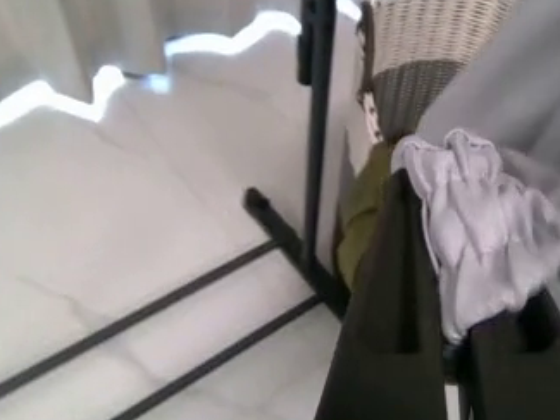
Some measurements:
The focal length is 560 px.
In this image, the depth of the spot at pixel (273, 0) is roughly 145 centimeters.
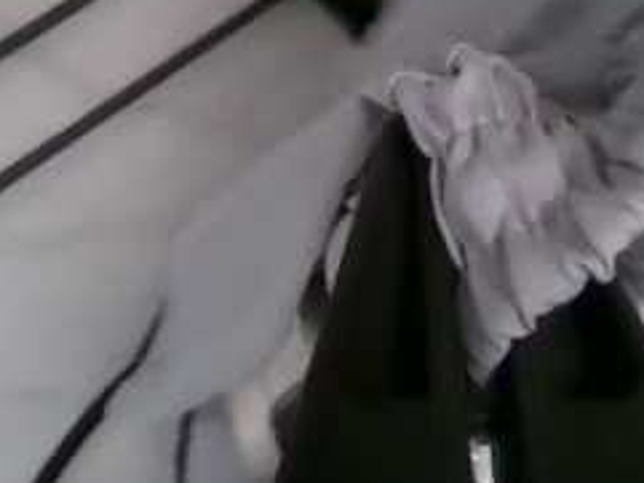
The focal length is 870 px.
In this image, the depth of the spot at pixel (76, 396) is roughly 96 centimeters.
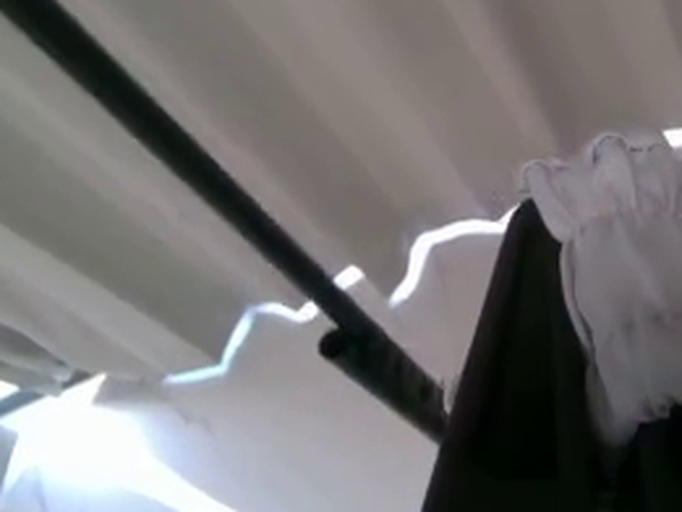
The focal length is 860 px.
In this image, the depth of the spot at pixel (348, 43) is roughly 124 centimeters.
